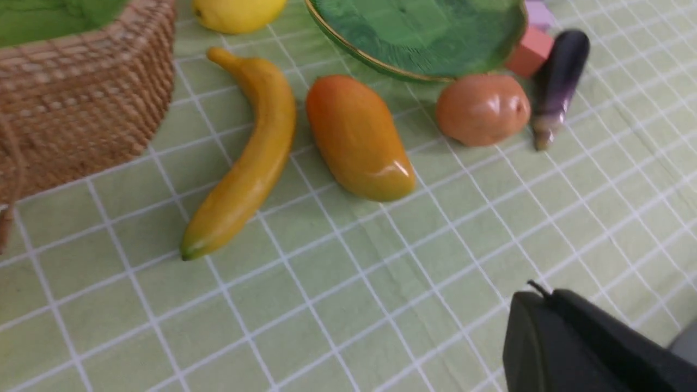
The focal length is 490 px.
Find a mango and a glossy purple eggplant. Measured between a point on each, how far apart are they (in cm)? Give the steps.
Mango: at (349, 116), depth ≈ 38.0 cm
Glossy purple eggplant: at (557, 77), depth ≈ 50.9 cm
Gap in the image plane ≈ 22.3 cm
Depth gap = 50.9 - 38.0 = 12.9 cm
Total distance = √(gap in the image plane² + depth gap²) = √(22.3² + 12.9²) = 25.8 cm
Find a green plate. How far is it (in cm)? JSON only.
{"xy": [425, 40], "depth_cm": 52.9}
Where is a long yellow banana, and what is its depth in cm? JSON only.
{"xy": [240, 192], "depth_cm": 35.1}
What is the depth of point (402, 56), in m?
0.504
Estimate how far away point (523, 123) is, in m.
0.440
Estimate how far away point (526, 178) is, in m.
0.488
